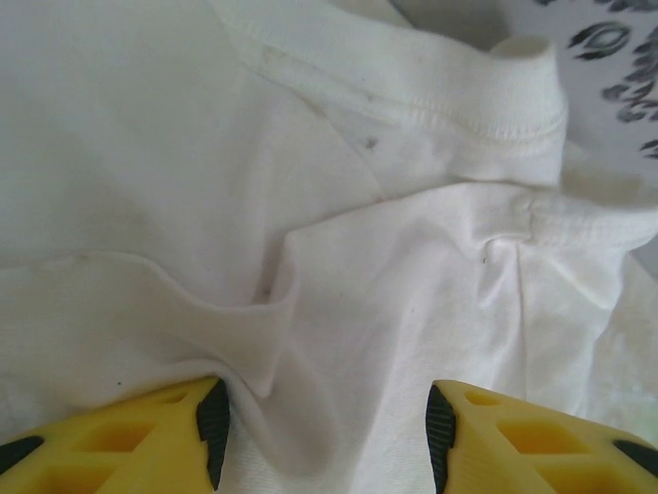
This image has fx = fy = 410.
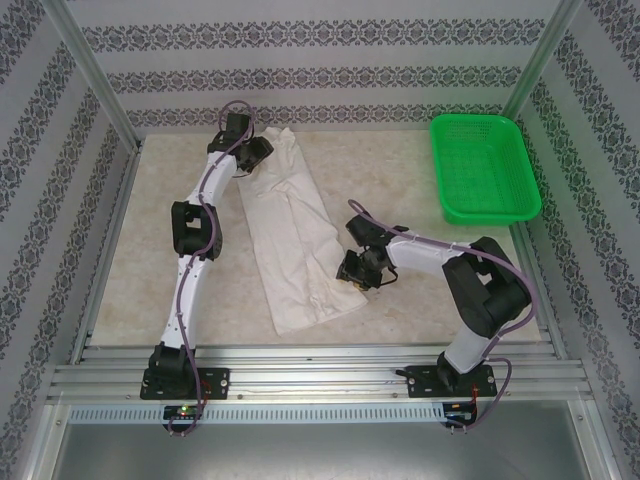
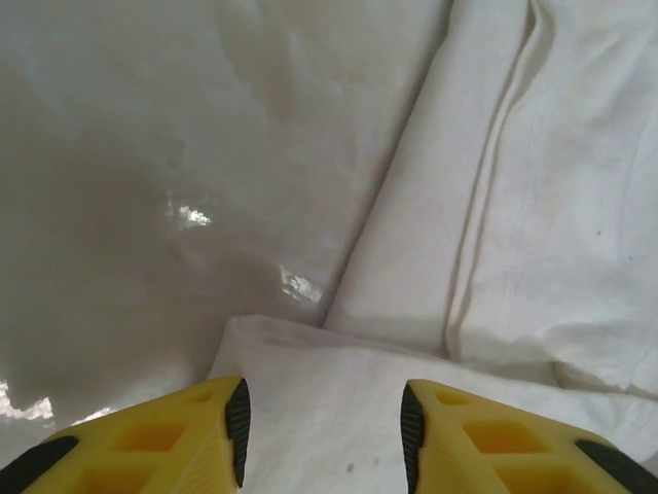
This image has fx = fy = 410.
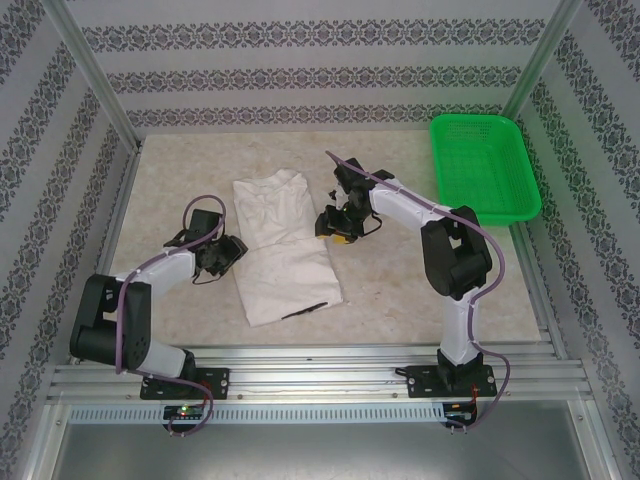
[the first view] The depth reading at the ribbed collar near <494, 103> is 0.114m.
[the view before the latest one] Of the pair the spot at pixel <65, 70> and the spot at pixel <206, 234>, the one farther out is the spot at pixel <206, 234>.
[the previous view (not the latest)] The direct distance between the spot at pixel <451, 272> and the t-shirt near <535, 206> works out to 0.045m.
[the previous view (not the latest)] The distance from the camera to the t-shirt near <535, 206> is 0.153m.
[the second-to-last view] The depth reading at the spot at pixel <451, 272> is 0.141m.
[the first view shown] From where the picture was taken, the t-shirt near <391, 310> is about 0.124m away.
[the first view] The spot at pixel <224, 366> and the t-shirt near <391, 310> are 0.052m apart.
